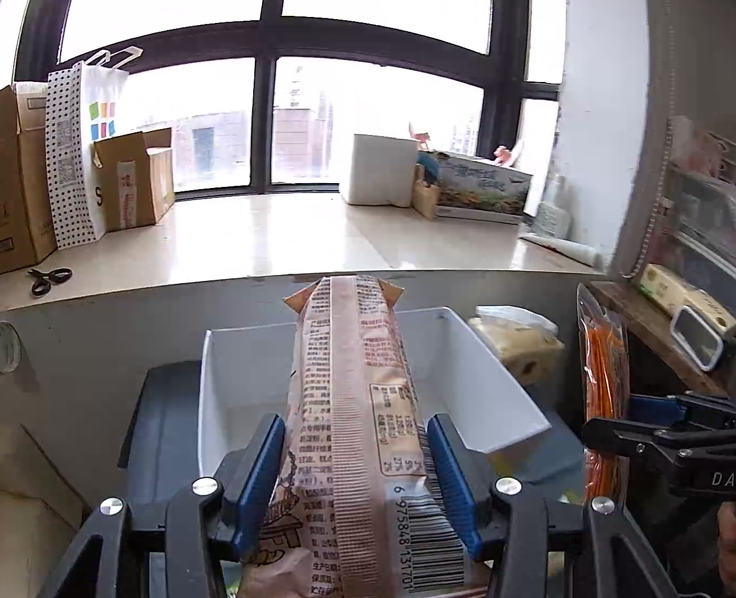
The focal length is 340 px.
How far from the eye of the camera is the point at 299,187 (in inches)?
36.33

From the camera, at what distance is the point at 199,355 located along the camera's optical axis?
17.68 inches

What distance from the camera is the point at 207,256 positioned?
0.471 m

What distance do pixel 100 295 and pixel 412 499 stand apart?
0.473 m

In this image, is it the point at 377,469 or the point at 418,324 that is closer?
the point at 377,469

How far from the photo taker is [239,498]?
66 millimetres

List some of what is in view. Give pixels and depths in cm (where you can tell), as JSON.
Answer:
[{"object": "open white box", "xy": [496, 393], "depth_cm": 32.6}, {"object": "wooden shelf", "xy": [653, 326]}, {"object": "long pink snack packet", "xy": [353, 448], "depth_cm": 8.8}, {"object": "windowsill", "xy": [254, 238], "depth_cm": 55.1}, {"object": "dotted bag", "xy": [73, 151]}, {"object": "orange packet", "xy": [603, 393], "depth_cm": 15.4}]

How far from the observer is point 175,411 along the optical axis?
14.26 inches

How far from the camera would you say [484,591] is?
0.059 m

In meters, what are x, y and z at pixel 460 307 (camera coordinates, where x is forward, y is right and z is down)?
(0.549, 0.155, 0.012)

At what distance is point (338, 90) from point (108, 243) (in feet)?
2.350

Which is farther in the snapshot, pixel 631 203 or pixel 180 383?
pixel 631 203

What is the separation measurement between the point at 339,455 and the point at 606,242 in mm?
814

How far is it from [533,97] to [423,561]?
45.15 inches

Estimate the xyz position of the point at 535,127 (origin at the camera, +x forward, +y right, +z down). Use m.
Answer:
(0.851, 0.516, -0.543)

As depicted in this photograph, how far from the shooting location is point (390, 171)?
779 mm

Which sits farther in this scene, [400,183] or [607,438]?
[400,183]

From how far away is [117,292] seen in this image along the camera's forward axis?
0.363m
